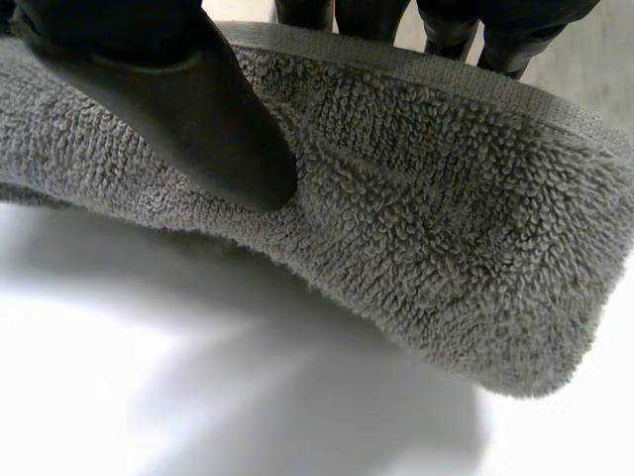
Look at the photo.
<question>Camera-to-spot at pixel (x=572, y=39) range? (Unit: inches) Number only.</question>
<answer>21.5</answer>
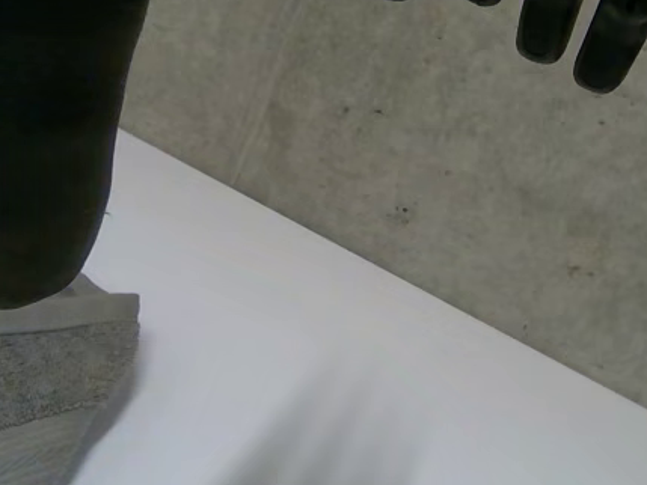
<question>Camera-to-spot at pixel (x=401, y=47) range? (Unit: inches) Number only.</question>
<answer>25.4</answer>
